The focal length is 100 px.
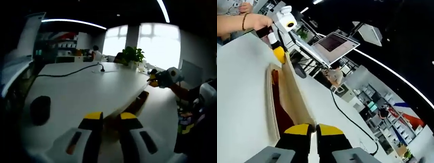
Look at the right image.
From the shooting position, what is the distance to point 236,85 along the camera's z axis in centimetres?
13.0

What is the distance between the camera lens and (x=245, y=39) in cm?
26.8

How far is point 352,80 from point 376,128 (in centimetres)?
262.3

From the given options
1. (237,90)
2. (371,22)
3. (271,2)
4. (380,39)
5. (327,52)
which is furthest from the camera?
(271,2)

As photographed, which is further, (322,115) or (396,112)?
(396,112)

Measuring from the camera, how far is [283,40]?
31.3 cm

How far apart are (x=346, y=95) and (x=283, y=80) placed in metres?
3.156

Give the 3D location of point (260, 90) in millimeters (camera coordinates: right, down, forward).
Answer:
(-138, 20, 184)

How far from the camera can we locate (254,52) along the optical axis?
262 millimetres

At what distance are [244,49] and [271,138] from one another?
0.269 metres

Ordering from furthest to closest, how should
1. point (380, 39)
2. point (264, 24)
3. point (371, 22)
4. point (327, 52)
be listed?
point (380, 39)
point (327, 52)
point (371, 22)
point (264, 24)

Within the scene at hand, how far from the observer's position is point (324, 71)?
2353 millimetres

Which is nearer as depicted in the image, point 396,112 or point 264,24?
point 264,24

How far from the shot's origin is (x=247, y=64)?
0.652 feet

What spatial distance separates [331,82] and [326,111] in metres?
1.902

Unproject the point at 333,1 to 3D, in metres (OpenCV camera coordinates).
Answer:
(0.385, -2.811, 2.721)

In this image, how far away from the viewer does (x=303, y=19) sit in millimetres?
4218

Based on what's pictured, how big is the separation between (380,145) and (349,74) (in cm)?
448.4

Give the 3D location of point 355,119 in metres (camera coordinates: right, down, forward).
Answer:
(0.233, 0.283, 0.700)

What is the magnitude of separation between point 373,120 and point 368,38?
3.055 metres

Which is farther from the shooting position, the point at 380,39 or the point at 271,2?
the point at 271,2

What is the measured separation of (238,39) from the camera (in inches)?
8.84

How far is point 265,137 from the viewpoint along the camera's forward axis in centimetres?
11.4
